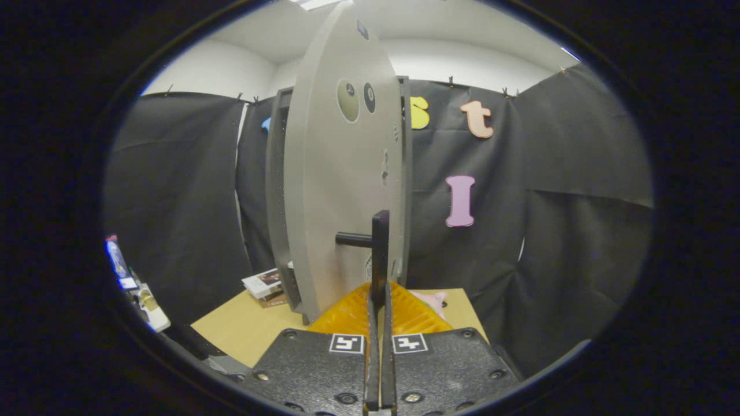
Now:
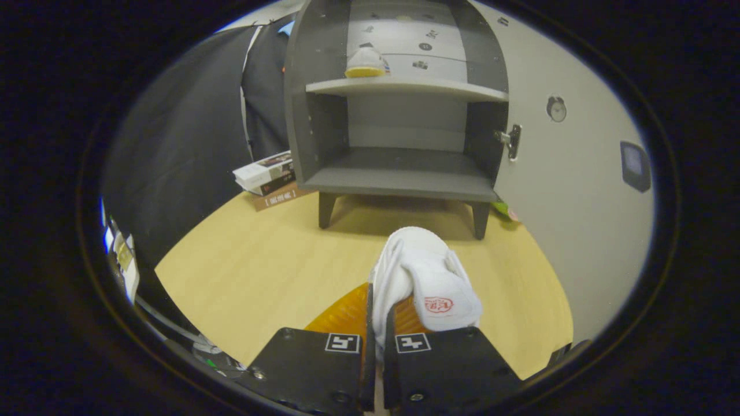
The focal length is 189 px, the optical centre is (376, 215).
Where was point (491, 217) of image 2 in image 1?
hidden
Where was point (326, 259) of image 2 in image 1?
hidden
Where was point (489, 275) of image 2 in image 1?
hidden
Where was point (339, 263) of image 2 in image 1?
hidden
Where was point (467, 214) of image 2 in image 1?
hidden
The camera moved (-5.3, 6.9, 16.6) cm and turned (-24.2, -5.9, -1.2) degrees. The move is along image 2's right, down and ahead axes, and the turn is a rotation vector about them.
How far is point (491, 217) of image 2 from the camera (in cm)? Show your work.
Same point in image 1: hidden, so can't triangulate
Depth by eye ≈ 40.5 cm
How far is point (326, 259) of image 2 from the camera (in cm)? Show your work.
Same point in image 1: hidden, so can't triangulate
Depth by eye ≈ 30.7 cm
